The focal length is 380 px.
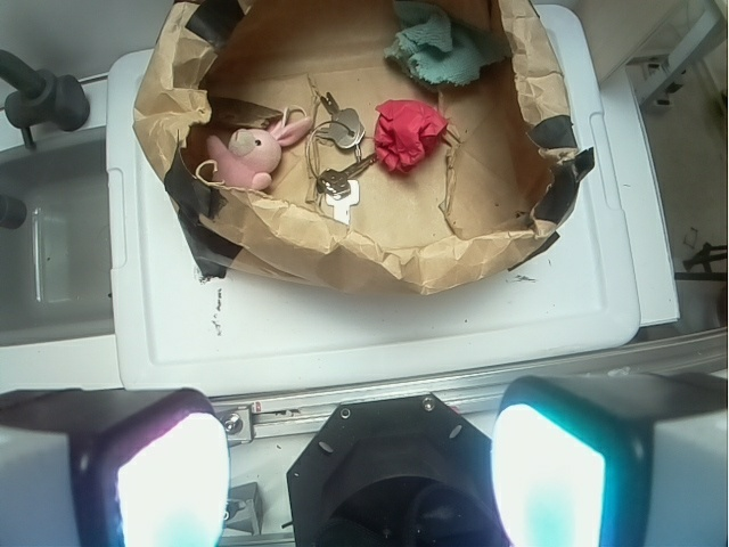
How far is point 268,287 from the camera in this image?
12.02 inches

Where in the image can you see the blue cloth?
[440, 49]

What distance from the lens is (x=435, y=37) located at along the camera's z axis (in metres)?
0.272

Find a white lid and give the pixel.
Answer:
(342, 329)

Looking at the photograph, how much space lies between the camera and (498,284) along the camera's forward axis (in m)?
0.304

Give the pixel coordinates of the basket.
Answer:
(399, 260)
